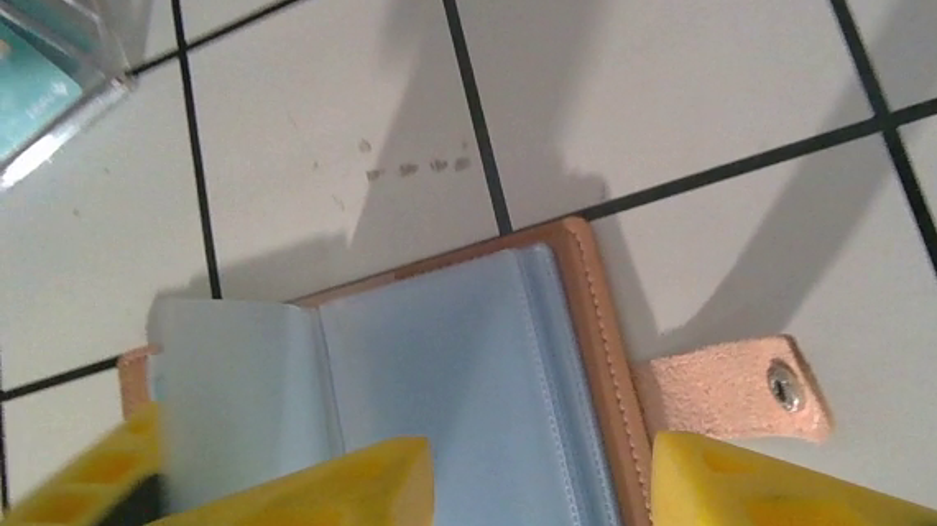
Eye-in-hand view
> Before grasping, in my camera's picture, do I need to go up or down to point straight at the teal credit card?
Up
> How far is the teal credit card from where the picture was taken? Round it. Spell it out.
Twenty-two centimetres
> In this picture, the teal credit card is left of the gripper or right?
Left
